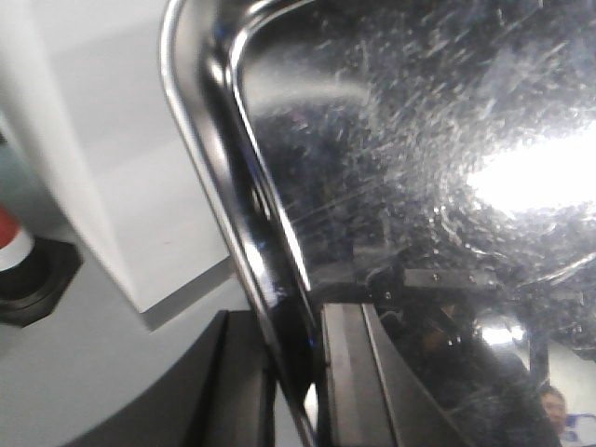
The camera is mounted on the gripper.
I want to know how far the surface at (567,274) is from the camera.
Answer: I'd estimate 141 millimetres.
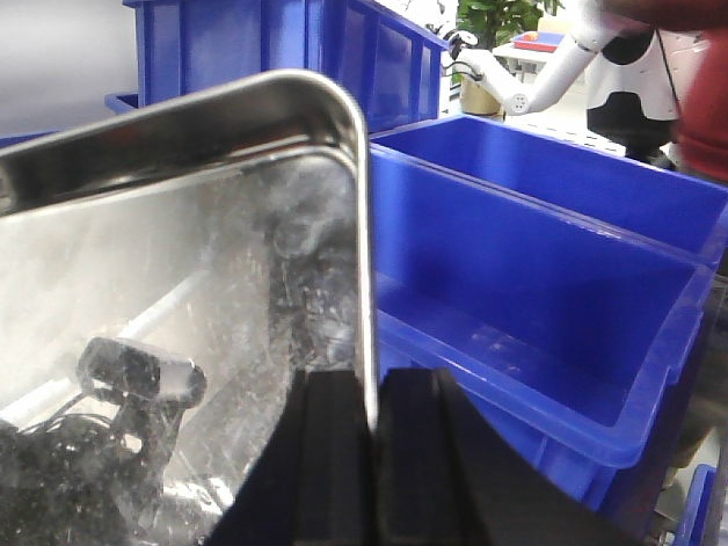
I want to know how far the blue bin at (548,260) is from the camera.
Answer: I'd estimate 618 millimetres.
